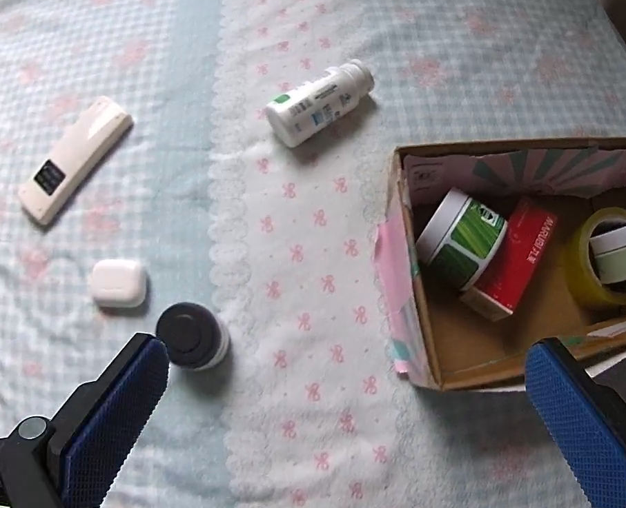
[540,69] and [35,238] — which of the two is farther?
[540,69]

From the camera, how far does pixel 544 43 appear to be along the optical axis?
1.456 ft

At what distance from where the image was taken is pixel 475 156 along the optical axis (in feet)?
0.988

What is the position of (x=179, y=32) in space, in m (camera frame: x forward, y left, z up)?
(0.462, 0.172, 0.272)

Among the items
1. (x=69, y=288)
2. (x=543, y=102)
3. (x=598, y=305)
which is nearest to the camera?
(x=598, y=305)

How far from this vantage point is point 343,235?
0.383m

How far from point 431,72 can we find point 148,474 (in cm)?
49.5

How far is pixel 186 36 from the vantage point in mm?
459

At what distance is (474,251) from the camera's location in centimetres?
30.3

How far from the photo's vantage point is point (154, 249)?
387 millimetres

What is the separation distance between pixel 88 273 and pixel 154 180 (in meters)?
0.116

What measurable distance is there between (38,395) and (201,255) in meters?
0.225

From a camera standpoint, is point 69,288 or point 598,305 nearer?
point 598,305

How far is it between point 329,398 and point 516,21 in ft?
1.669

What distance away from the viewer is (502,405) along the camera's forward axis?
12.84 inches

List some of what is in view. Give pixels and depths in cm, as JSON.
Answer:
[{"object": "white earbud case", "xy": [118, 282], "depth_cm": 36.0}, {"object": "blue checked sheet", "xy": [319, 279], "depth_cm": 37.3}, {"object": "cardboard box", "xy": [611, 340], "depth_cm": 25.6}, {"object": "white remote", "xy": [74, 159], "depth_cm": 39.8}, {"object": "black-capped jar", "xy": [192, 337], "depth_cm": 31.8}, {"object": "white bottle", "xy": [317, 103], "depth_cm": 37.8}]

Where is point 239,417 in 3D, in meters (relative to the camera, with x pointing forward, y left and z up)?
(0.338, 0.064, -0.138)

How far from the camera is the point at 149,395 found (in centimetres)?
10.7
